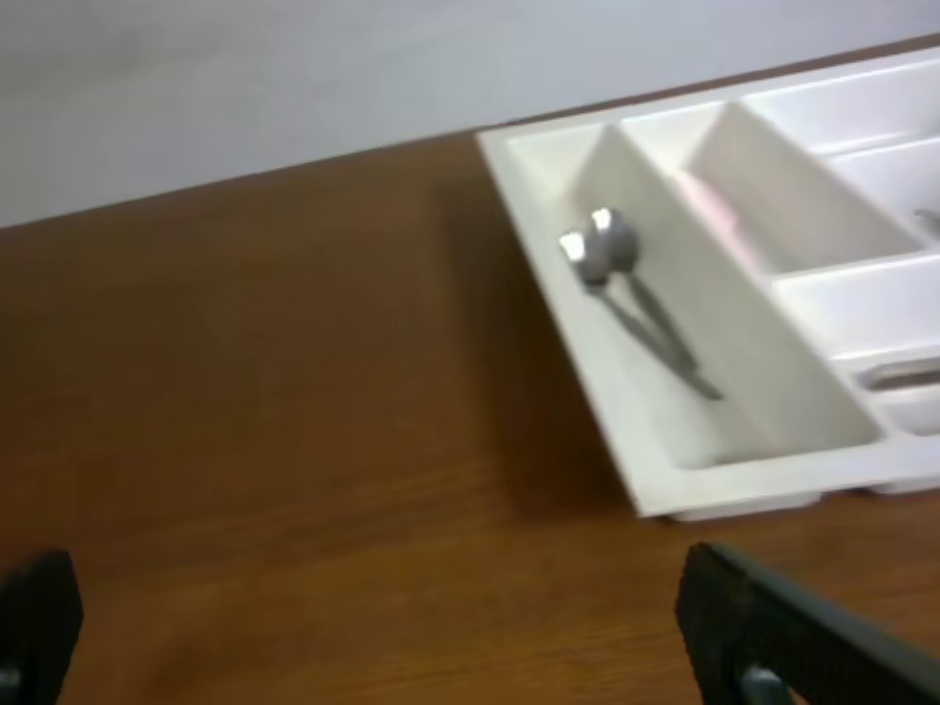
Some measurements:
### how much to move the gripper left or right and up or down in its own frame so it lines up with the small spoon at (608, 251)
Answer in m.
right 0.135 m and down 0.041 m

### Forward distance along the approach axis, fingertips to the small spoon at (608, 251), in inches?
approx. 11.9 in

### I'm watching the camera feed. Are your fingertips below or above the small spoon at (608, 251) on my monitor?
below

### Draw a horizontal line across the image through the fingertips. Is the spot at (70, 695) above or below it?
below

